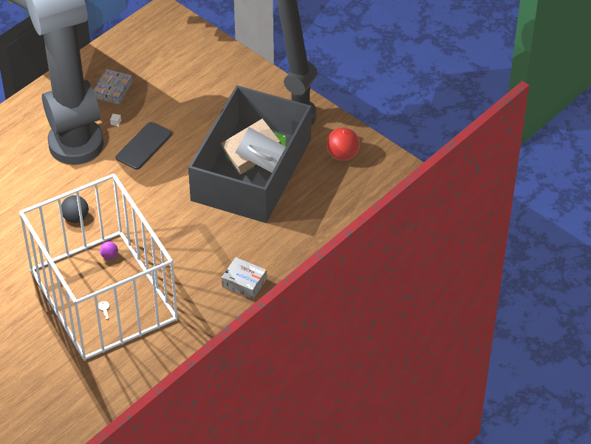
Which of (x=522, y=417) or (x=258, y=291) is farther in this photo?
(x=522, y=417)

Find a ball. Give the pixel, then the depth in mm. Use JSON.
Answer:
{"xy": [73, 209], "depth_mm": 4040}

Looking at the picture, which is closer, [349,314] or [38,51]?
[349,314]

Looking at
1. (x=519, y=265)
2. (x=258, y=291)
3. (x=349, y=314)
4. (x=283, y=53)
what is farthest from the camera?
(x=283, y=53)

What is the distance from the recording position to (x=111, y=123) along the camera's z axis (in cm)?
430.1

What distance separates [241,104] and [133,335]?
727 millimetres

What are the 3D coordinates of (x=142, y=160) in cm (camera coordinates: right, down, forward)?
(-37.9, -15.1, 421.2)

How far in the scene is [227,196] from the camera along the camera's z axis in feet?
13.350

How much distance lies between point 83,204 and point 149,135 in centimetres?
31.2

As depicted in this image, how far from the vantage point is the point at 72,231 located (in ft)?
13.353

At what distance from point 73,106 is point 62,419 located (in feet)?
2.662

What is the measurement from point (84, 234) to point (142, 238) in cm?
18.9

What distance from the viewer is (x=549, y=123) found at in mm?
5624

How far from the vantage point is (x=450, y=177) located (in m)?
3.718

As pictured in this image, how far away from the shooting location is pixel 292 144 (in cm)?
411.6

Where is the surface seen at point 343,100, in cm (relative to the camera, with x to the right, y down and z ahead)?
(16.3, -40.9, 569.8)

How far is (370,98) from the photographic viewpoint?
18.715ft

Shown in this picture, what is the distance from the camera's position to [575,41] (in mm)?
5436
